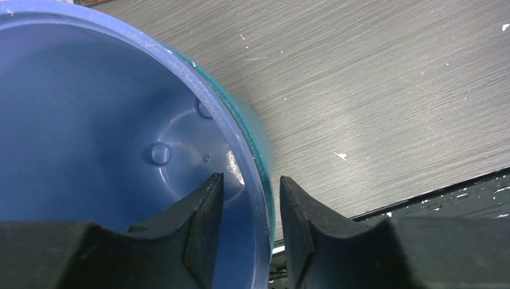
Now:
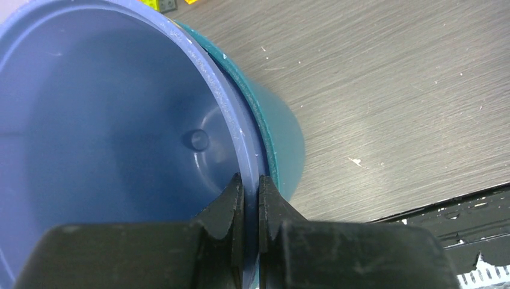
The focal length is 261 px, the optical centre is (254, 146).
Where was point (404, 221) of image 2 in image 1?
[389, 214]
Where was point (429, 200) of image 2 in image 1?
[414, 192]
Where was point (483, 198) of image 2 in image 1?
[464, 189]
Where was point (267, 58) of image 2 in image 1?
[247, 47]
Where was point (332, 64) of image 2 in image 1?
[316, 54]
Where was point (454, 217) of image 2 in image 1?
[437, 208]
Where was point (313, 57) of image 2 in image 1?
[296, 46]
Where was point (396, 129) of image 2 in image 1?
[381, 122]
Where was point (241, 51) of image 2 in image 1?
[218, 39]
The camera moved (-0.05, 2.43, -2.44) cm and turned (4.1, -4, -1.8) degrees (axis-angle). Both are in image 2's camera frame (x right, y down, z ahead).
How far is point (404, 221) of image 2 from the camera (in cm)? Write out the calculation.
Same point in image 1: (389, 214)
Lens distortion: small
Corrected for the turn = (389, 214) rotated by (-4.1, 4, 1.8) degrees = (414, 242)
Parallax in y = 242 - 221 = 21 px
Pixels from centre = 242 - 146 = 96 px
Depth = (focal length × move down - pixels from centre × move ahead) / parallax = (261 × 2.43 - 96 × (-2.44)) / 21 = (634.23 - (-234.24)) / 21 = 868.47 / 21 = 41.4 cm
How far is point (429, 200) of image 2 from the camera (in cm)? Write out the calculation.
Same point in image 1: (414, 192)
Lens distortion: small
Corrected for the turn = (414, 192) rotated by (-4.1, 4, 1.8) degrees = (441, 220)
Parallax in y = 220 - 200 = 20 px
Pixels from centre = 220 - 146 = 74 px
Depth = (focal length × move down - pixels from centre × move ahead) / parallax = (261 × 2.43 - 74 × (-2.44)) / 20 = (634.23 - (-180.56)) / 20 = 814.79 / 20 = 40.7 cm
